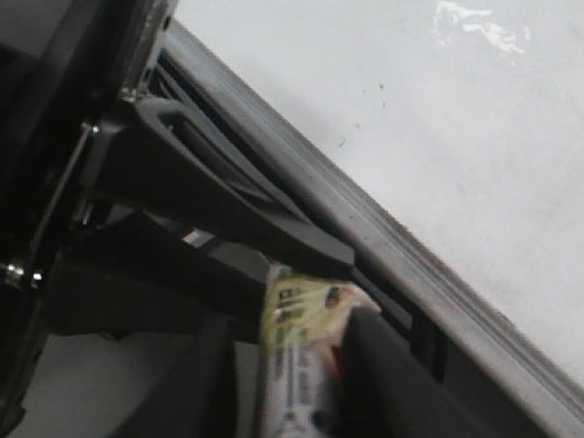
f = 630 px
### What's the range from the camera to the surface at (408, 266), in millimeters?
257mm

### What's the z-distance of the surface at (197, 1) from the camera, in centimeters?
36cm

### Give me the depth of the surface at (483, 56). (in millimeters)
232mm

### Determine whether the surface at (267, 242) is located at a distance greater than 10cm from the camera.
Yes

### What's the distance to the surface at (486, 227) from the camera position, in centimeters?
24cm

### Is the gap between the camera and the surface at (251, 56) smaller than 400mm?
Yes

